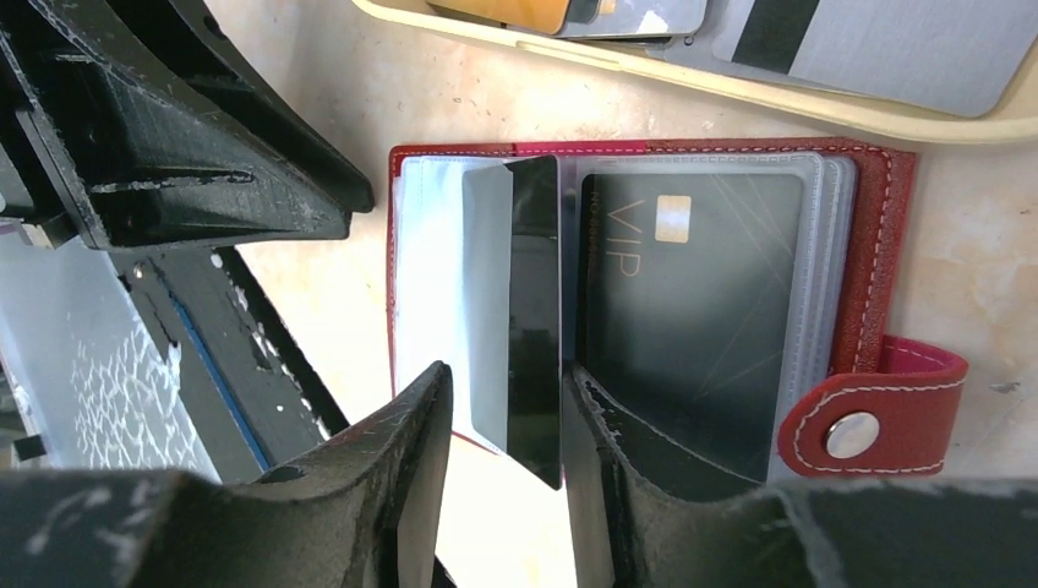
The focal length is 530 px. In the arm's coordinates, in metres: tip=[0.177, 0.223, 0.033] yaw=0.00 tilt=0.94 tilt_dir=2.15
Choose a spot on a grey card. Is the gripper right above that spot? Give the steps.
Grey card: pixel (928, 54)
Where the gripper would land: (508, 369)
Gap right in the picture: about 0.089 m
Gap up in the picture: about 0.073 m
Picture right, in the arm's axes = (cos(yaw), sin(yaw)) = (cos(0.00), sin(0.00)) = (1.000, 0.000)
Picture up, in the arm's axes = (-sin(yaw), cos(yaw)) = (0.000, 1.000)
Move = gap right * picture right + gap up * picture up = 0.089 * (1.000, 0.000) + 0.073 * (0.000, 1.000) = (0.089, 0.073) m
Goal = tip + move = (0.177, 0.223) + (0.089, 0.073) = (0.266, 0.296) m
Distance to move = sqrt(0.089^2 + 0.073^2) = 0.115 m
Lined up (within 0.02 m)? 0.115 >= 0.02, so no
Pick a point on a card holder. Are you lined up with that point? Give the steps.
Card holder: pixel (891, 385)
Where the gripper would land: (508, 369)
Gap right in the picture: about 0.089 m
Gap up in the picture: about 0.013 m, ignoring height (the point only appears below the landing spot because of the viewpoint)
Picture right, in the arm's axes = (cos(yaw), sin(yaw)) = (cos(0.00), sin(0.00)) = (1.000, 0.000)
Picture up, in the arm's axes = (-sin(yaw), cos(yaw)) = (0.000, 1.000)
Move = gap right * picture right + gap up * picture up = 0.089 * (1.000, 0.000) + 0.013 * (0.000, 1.000) = (0.089, 0.013) m
Goal = tip + move = (0.177, 0.223) + (0.089, 0.013) = (0.266, 0.236) m
Distance to move = sqrt(0.089^2 + 0.013^2) = 0.090 m
Lined up (within 0.02 m)? 0.090 >= 0.02, so no
